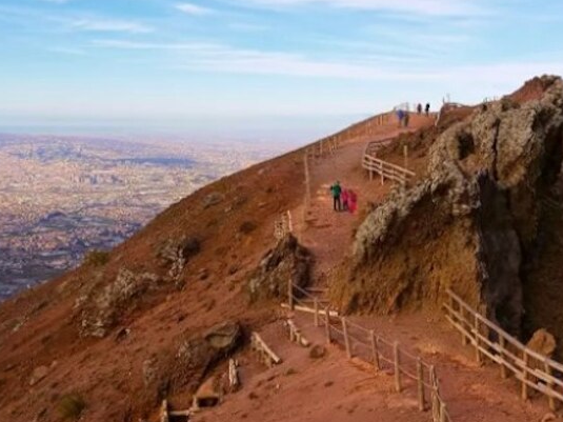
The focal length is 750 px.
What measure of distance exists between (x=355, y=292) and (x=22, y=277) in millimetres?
65619

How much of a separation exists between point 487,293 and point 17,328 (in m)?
17.6

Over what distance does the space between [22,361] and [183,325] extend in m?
6.05

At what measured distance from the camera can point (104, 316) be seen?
23.4 meters

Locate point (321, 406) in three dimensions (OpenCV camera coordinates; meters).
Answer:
(0.70, 3.39, 12.87)

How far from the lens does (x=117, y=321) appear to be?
76.0 feet

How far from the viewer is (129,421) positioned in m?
15.8

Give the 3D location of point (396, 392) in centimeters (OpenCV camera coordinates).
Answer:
(198, 312, 1276)

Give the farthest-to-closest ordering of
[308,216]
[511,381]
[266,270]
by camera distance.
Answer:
1. [308,216]
2. [266,270]
3. [511,381]

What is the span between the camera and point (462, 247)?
1707 centimetres

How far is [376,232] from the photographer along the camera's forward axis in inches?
670

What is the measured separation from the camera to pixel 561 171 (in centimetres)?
2473

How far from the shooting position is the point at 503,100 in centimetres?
2487

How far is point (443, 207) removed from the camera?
686 inches

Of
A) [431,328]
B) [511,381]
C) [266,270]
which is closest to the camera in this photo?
[511,381]

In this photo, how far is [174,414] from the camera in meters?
15.0

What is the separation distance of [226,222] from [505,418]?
17.8 metres

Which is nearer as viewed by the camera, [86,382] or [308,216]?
[86,382]

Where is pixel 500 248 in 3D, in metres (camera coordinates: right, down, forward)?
(5.55, 0.97, 18.70)

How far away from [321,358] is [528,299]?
23.4 feet

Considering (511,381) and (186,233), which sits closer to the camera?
(511,381)

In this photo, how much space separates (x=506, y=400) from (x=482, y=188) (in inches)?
265

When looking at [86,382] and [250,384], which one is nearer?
[250,384]
